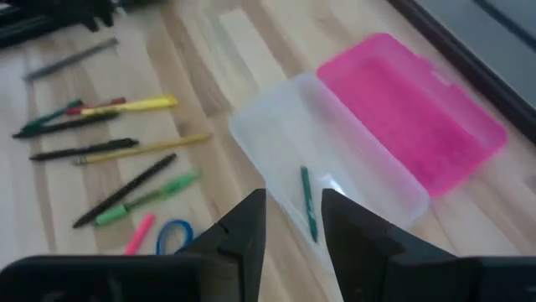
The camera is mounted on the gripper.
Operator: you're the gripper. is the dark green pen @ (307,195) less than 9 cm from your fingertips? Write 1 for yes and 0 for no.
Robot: 0
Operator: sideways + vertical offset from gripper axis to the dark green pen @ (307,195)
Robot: 3.5 cm to the right, 10.5 cm down
